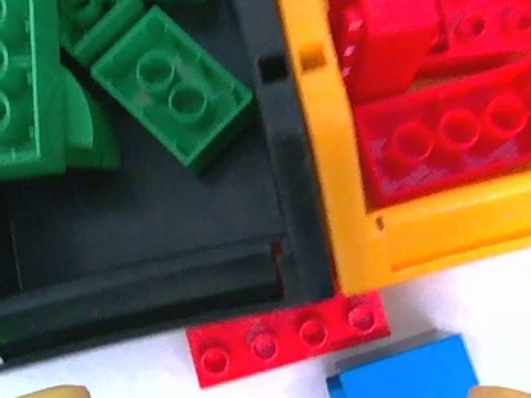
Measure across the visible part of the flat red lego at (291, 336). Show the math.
Actual span ≈ 6.3 cm
Edge pixels: (192, 359), (385, 316)
Span in pixels = √((385 − 192)² + (359 − 316)²) = 198 px
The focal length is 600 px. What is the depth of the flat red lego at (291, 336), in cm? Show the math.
Distance from the camera = focal length × actual span / span in pixels = 600 × 6.3 / 198 = 19.1 cm
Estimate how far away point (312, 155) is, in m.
0.146
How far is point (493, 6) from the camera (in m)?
0.202
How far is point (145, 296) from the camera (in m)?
0.173
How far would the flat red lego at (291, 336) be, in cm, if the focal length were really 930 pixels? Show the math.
Distance from the camera = focal length × actual span / span in pixels = 930 × 6.3 / 198 = 29.6 cm
